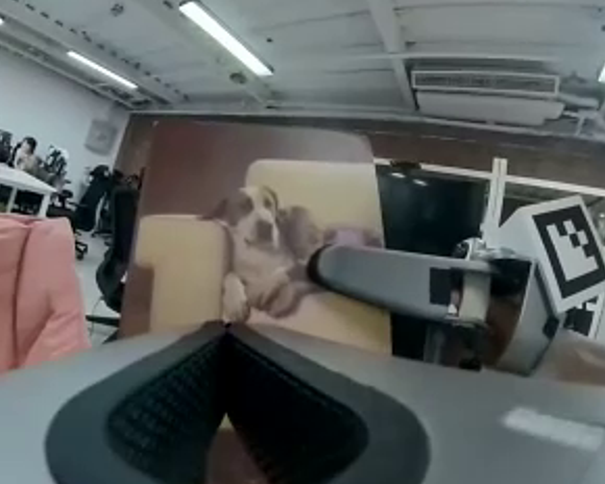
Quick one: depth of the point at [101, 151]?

Close to 4.41m.

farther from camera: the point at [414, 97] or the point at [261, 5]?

The more distant is the point at [414, 97].

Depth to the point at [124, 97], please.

4.34m, roughly.

